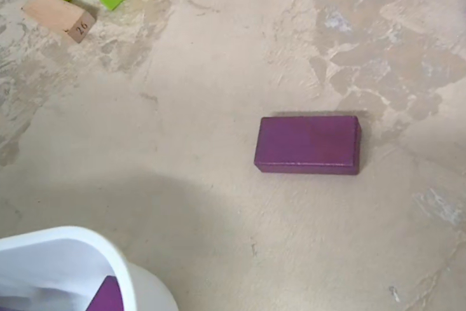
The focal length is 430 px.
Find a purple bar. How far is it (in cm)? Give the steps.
Position in the image: (301, 144)
Edges: (256, 142), (359, 145)
Size in pixels = sqrt((359 - 256)**2 + (145 - 142)**2) = 103 px
Real size ~ 6.1 cm
Distance = focal length * real size / size in pixels = 430 * 6.1 / 103 = 25.5 cm
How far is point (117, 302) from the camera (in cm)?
21.8
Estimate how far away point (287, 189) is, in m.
0.253
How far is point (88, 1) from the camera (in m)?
0.387
